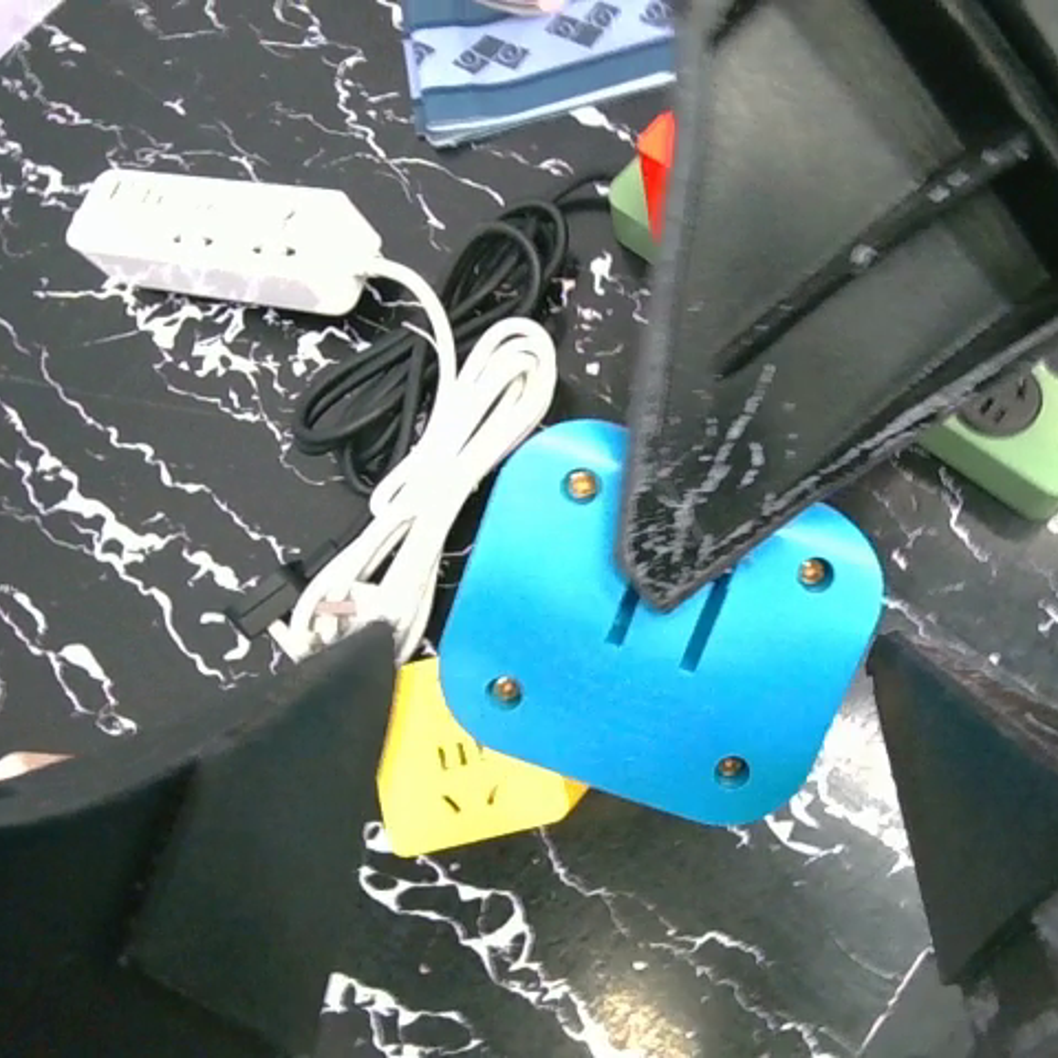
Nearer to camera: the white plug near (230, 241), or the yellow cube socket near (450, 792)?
yellow cube socket

